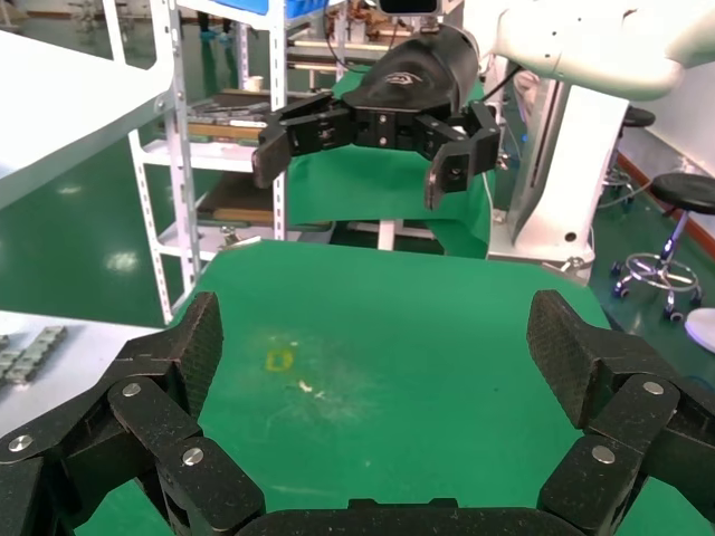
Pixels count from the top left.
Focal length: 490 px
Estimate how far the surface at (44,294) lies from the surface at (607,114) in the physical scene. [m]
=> ~2.32 metres.
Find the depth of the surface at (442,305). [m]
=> ~0.71 metres.
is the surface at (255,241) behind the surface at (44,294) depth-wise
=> No.
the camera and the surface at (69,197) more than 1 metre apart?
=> Yes.
